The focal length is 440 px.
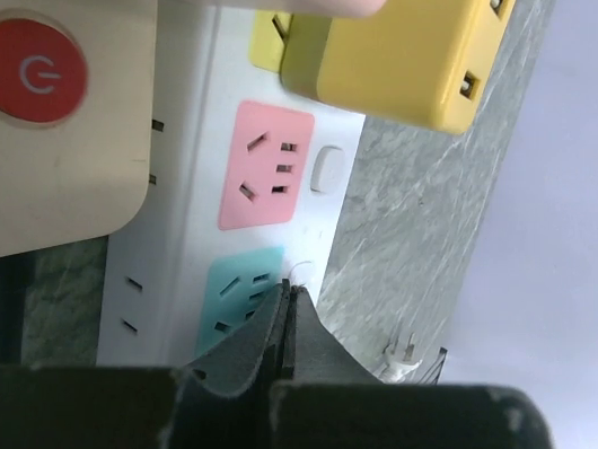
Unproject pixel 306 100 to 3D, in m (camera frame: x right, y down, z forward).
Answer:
(0.002, -0.034, 0.123)

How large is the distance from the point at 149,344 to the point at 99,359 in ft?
0.09

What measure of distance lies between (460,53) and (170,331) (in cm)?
9.5

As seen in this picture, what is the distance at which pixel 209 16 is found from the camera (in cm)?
9.2

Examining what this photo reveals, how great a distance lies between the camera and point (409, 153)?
0.924 feet

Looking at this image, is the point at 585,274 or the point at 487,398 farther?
the point at 585,274

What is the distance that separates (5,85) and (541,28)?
531 millimetres

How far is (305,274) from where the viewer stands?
0.523ft

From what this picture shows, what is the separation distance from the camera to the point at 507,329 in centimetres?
59.3

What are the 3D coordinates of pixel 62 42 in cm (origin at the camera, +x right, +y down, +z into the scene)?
(-3.8, -2.9, 7.1)

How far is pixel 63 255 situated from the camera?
116 mm

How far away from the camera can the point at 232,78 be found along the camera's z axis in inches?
3.96

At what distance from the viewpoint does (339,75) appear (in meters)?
0.10

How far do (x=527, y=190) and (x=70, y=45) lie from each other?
568mm

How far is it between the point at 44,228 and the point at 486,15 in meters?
0.09

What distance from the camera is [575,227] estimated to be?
20.44 inches

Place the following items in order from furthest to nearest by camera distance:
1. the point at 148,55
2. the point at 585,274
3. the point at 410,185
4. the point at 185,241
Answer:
the point at 585,274
the point at 410,185
the point at 185,241
the point at 148,55

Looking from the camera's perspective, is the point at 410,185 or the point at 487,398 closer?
the point at 487,398

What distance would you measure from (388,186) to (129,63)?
208 mm

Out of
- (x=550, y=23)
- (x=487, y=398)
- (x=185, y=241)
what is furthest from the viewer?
(x=550, y=23)

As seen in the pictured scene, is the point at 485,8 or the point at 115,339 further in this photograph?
the point at 115,339

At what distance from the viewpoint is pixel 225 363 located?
0.08 m

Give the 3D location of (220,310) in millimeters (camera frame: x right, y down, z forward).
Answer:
(-23, 25, 129)
